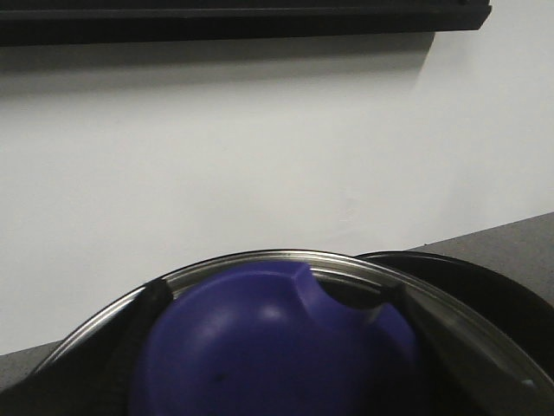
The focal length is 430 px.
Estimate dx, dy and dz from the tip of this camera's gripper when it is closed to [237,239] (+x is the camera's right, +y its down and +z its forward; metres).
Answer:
(-0.045, 0.023, 0.372)

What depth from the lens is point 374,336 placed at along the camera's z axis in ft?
0.31

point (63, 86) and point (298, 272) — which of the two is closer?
point (298, 272)

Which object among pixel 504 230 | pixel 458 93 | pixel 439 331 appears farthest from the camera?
pixel 504 230

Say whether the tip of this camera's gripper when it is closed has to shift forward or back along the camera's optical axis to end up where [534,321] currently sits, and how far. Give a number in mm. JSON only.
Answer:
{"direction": "forward", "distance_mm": 200}

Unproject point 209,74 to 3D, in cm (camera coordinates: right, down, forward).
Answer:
(-6.4, -10.8, 39.8)

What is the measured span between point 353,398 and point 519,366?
6.8cm

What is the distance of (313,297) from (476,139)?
0.54 m

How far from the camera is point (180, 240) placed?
45.9 centimetres

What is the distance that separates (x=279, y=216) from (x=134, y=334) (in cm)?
41.5

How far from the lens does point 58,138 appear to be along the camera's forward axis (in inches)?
14.48

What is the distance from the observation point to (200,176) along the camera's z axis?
43.7 centimetres

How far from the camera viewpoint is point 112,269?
44.1 cm

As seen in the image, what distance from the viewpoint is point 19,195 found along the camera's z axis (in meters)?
0.38

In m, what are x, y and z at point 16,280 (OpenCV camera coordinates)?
(-0.246, 0.084, 0.405)

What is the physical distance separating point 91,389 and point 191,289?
0.127ft

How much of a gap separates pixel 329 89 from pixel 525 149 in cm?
34.5

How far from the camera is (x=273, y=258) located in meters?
0.17

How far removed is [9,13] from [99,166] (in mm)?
150

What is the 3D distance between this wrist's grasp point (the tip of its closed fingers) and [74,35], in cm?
26.3

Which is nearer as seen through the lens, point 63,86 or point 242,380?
point 242,380

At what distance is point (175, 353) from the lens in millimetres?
91

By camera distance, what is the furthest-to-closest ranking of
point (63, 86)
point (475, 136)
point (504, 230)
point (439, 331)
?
point (504, 230) > point (475, 136) > point (63, 86) > point (439, 331)

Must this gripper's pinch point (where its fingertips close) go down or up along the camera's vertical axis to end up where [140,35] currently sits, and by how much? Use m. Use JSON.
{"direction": "up", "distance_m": 0.145}

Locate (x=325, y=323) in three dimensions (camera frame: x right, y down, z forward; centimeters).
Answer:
(1.1, 3.0, 9.8)

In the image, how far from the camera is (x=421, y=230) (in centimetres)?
60.3
